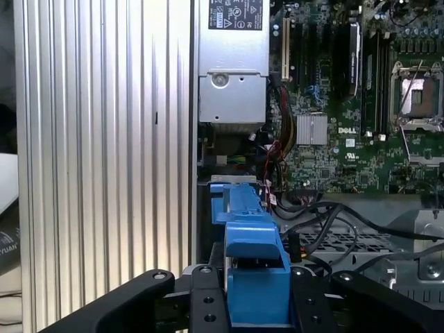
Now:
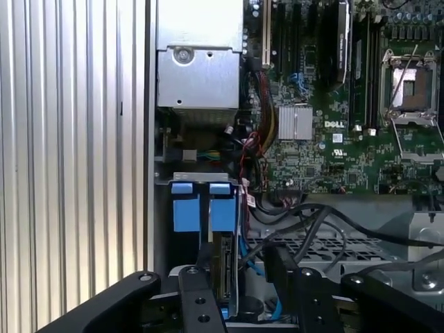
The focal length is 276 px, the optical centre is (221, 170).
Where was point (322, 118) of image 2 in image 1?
[336, 125]
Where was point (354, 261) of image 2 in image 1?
[364, 252]
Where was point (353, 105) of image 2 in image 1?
[364, 113]
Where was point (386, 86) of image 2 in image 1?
[395, 95]
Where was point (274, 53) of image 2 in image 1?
[292, 67]
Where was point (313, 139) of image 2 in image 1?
[328, 144]
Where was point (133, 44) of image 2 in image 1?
[167, 61]
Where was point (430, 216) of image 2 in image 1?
[434, 213]
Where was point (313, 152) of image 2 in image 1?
[328, 155]
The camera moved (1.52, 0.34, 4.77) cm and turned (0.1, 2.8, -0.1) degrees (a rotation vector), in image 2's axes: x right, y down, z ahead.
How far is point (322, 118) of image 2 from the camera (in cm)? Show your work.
Same point in image 1: (336, 125)
Lens distortion: small
With the camera's turn undone = (336, 125) rotated by (-0.1, -2.8, 0.1) degrees = (321, 127)
Parallax in y = 127 - 118 = 9 px, too small to triangulate
Depth: about 36.4 cm
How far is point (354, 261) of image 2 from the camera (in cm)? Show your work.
Same point in image 1: (364, 252)
Lens distortion: small
With the camera's turn undone = (364, 252) rotated by (-0.1, -2.8, 0.1) degrees = (347, 251)
Parallax in y = 251 - 261 = -10 px
Pixels from centre = 251 - 170 = 81 px
Depth = (focal length * move down - pixels from centre * move ahead) / parallax = (276 * 0.34 - 81 * 4.77) / (-10) = (93.84 - 386.37) / (-10) = -292.53 / (-10) = 29.3 cm
